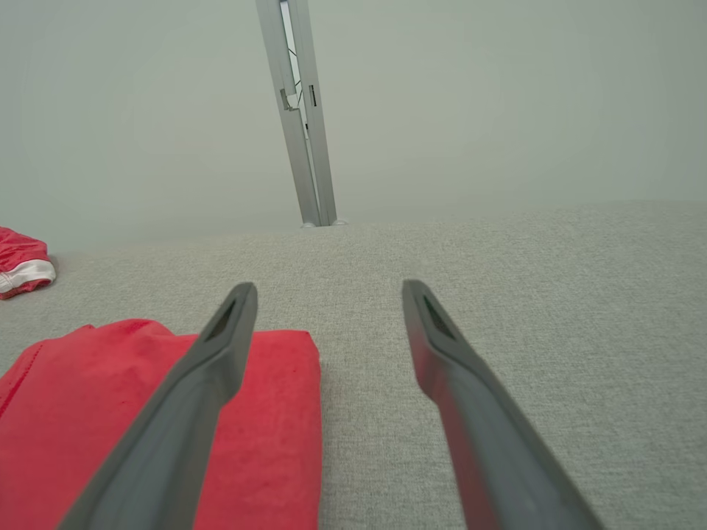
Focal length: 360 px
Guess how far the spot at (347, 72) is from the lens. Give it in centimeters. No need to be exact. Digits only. 62
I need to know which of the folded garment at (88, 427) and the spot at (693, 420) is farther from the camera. spot at (693, 420)
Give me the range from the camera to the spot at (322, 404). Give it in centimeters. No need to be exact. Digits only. 22
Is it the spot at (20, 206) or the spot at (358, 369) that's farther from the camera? spot at (20, 206)
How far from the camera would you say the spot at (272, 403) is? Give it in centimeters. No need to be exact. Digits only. 18
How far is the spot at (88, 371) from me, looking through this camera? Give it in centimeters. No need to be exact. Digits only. 19
